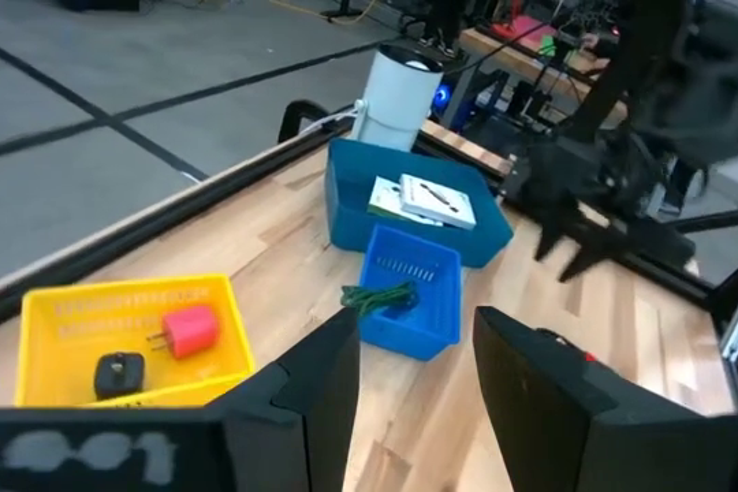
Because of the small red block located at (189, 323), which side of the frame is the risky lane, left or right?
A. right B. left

B.

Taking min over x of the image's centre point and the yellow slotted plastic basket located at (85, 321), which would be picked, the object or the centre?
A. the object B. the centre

A.

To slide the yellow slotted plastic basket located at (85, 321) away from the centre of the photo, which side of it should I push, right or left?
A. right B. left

A.

